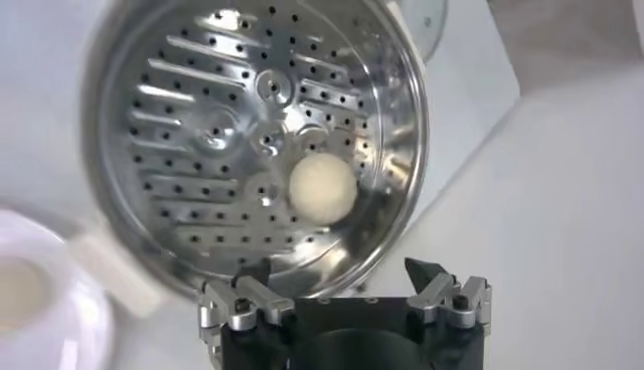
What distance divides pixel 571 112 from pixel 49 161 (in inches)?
33.03

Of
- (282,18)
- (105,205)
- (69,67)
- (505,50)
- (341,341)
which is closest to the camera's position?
(341,341)

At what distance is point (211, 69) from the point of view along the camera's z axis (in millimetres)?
304

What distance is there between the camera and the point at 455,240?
55.4 centimetres

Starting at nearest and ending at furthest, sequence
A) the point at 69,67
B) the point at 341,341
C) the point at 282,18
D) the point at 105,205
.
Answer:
the point at 341,341 < the point at 105,205 < the point at 282,18 < the point at 69,67

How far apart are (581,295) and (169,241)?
0.459 meters

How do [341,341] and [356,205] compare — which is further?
[356,205]

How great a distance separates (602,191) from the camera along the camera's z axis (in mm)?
472

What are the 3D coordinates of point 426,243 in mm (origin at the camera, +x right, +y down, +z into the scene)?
(179, 93, 585)

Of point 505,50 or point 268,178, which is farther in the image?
point 505,50

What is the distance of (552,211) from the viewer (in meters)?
0.492

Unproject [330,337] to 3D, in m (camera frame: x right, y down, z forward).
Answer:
(0.002, 0.059, 0.134)

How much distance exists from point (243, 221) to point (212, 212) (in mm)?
31

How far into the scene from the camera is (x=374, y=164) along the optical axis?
0.391 metres

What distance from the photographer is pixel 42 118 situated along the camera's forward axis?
36.6 cm

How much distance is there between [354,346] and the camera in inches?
5.08

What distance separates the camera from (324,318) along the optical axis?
0.493 feet

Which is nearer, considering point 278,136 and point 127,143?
point 127,143

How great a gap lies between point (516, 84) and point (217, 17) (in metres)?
0.684

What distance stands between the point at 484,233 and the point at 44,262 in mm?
594

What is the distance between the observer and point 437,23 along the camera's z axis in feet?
1.970

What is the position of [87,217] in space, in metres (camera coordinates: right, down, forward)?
(-0.285, 0.032, 0.394)

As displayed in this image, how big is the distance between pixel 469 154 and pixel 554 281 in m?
0.328
